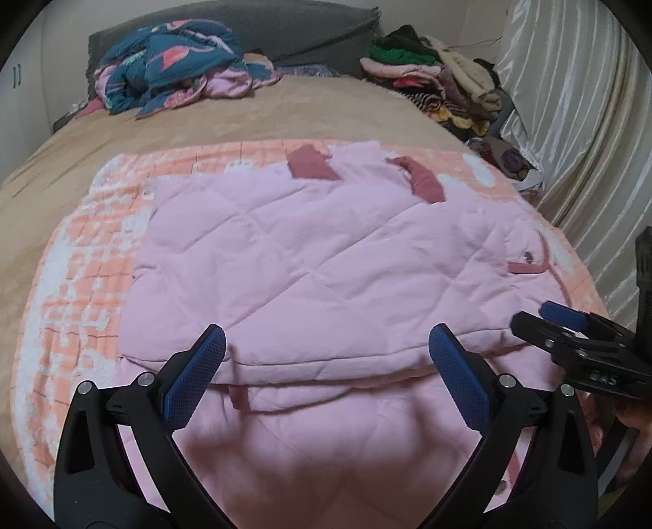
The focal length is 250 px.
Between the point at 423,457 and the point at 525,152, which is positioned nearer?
the point at 423,457

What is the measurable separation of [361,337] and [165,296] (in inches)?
4.89

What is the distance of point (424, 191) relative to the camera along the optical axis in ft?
1.106

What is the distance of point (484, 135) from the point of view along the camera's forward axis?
1345mm

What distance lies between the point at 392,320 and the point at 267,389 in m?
0.083

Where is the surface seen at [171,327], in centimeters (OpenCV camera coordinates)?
(-9.2, 4.1, 12.6)

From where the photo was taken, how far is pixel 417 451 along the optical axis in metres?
0.123

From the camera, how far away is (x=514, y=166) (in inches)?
43.16

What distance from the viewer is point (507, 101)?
1.141 metres

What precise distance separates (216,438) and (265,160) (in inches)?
15.35

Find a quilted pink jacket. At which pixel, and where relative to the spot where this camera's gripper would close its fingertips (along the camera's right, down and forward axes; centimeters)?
(310, 252), offset (-1.0, -3.9, 3.6)

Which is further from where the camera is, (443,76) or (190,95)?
(443,76)

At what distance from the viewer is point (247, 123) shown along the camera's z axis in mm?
534

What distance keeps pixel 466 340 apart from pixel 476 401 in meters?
0.092

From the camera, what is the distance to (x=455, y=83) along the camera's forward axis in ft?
3.686

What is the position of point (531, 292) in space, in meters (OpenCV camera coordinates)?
(0.218, 0.036, 0.197)

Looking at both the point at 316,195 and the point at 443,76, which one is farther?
the point at 443,76

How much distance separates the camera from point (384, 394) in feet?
0.505

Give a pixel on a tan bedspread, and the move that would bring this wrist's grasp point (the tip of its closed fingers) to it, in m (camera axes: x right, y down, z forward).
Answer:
(204, 126), offset (-0.300, -0.362, 0.376)
